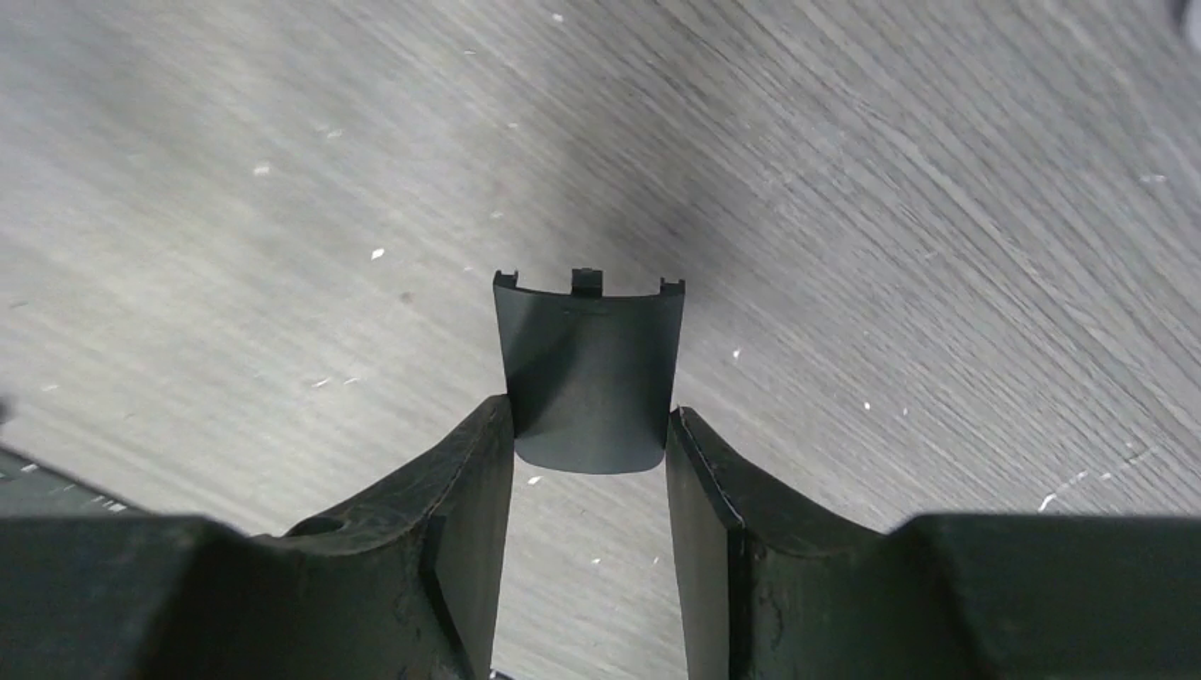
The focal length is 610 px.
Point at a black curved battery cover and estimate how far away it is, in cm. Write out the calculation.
Position in the image: (588, 361)
Edge pixels: (504, 371), (674, 371)
Apparent size = 674 − 504 = 170 px
Physical size ≈ 3.8 cm
Distance = focal length × physical size ÷ apparent size = 610 × 3.8 ÷ 170 = 13.6 cm
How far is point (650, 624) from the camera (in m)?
0.265
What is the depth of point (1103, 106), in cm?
13.1
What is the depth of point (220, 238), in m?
0.169
